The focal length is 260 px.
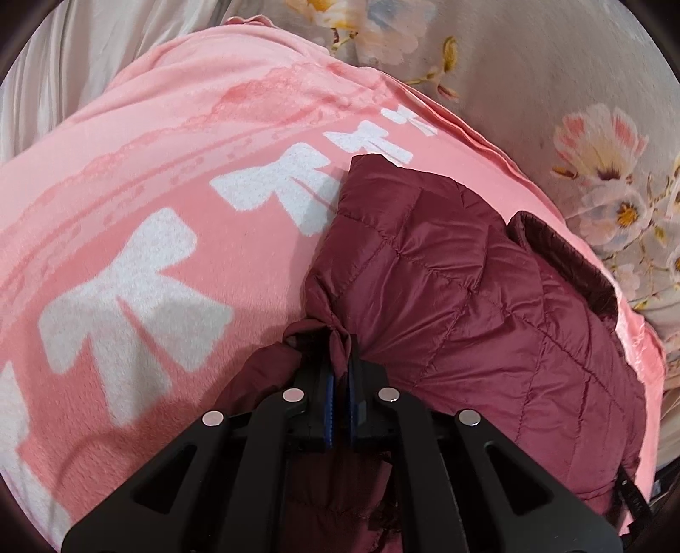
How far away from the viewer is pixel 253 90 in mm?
239

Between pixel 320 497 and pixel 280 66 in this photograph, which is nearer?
pixel 320 497

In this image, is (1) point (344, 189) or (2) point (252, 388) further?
(1) point (344, 189)

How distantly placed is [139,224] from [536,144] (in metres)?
0.545

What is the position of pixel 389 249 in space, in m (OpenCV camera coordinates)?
(0.026, -0.013, 0.132)

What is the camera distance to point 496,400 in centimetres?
10.0

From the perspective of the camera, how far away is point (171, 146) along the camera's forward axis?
0.181 m

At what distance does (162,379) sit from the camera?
0.085 meters

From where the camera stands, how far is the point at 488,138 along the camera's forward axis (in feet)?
1.237

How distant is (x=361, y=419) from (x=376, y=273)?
0.071m

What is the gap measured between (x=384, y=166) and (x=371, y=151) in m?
0.107

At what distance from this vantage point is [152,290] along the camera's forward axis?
0.347 feet

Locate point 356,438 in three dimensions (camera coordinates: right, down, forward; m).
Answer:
(0.005, 0.045, 0.061)

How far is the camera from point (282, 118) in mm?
257

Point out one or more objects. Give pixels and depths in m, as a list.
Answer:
- maroon quilted puffer jacket (467,306): 0.122 m
- pink blanket (148,178): 0.149 m

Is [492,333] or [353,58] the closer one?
[492,333]

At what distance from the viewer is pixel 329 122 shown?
0.281m

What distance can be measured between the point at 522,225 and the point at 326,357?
0.246 m
